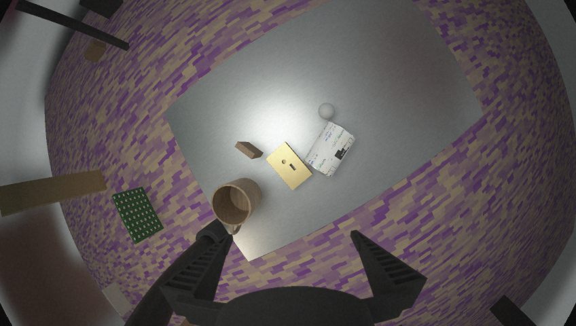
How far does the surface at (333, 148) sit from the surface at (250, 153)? approx. 17.5 cm
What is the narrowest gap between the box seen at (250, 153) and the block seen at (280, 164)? approx. 1.6 cm
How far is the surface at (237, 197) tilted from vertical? approx. 90°
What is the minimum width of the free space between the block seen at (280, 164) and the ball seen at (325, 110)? approx. 10.2 cm
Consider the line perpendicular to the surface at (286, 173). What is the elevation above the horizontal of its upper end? approx. 90°
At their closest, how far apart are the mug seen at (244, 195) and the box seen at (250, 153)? approx. 6.1 cm
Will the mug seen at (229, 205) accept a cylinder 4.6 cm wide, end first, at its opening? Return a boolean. true
